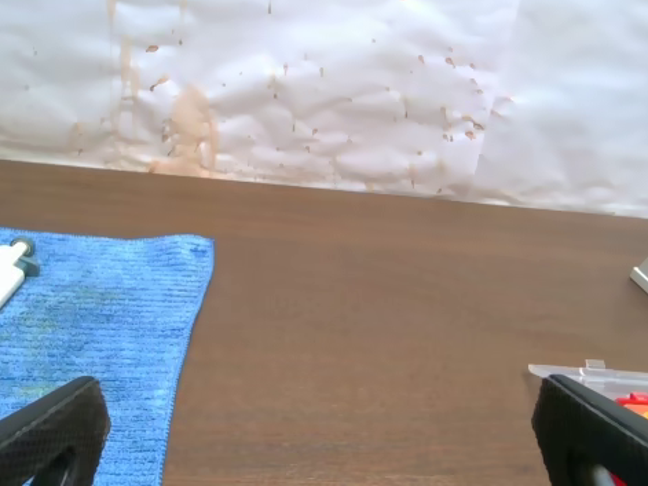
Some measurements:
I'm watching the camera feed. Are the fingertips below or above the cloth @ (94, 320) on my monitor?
below
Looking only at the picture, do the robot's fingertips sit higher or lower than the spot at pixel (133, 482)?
higher
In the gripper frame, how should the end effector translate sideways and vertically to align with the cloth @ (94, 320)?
left: 0.18 meters, down: 0.13 meters
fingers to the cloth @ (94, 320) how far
0.30 meters
